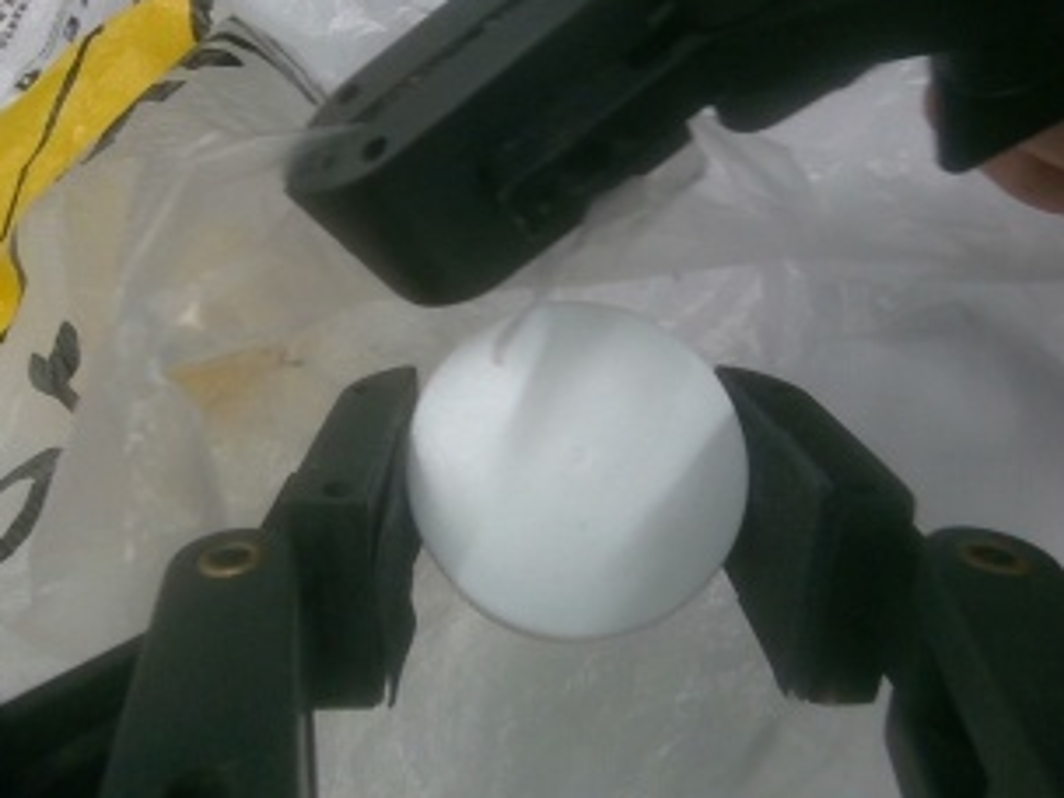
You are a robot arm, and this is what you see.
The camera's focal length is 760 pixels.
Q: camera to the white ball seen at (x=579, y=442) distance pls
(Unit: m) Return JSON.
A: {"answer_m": 0.076}
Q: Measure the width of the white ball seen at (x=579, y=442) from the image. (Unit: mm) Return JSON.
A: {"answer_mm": 35}
